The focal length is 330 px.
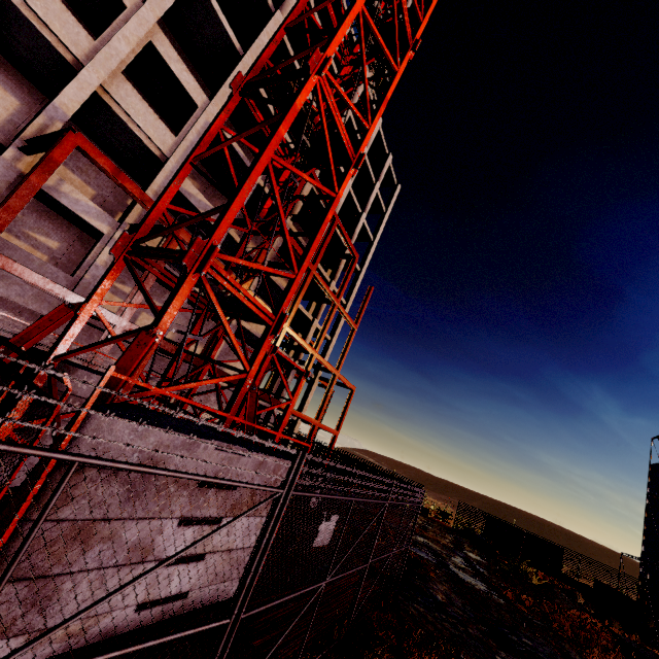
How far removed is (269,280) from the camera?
78.3 ft

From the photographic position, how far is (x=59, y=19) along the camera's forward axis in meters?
11.6

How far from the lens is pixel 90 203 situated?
13.3m

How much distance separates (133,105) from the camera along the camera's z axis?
550 inches

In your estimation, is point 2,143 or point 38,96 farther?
point 38,96

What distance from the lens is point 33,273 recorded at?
9.14m

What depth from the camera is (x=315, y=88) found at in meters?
7.13

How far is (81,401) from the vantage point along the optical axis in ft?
22.0

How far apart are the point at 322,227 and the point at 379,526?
668 cm

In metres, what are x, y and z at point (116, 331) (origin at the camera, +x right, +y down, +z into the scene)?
(-7.27, 0.05, 11.27)

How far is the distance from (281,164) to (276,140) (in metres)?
0.44

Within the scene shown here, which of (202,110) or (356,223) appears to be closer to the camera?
(202,110)

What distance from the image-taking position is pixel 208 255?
17.8 ft

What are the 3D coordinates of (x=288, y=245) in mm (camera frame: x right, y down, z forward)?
(-899, -1855, 7285)

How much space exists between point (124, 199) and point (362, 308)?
693 inches

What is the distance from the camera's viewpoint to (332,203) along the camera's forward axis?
8.34 meters

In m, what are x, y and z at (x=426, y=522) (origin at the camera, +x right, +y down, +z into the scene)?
(8.50, 16.87, 28.80)

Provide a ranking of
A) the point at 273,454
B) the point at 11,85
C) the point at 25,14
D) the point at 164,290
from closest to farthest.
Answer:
the point at 273,454
the point at 25,14
the point at 11,85
the point at 164,290

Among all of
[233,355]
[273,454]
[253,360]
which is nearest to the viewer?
[273,454]

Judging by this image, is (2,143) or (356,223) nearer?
(2,143)

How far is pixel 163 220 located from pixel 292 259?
7185 millimetres

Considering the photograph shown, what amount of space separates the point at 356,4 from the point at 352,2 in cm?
14

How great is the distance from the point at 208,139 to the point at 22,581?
8.17 meters
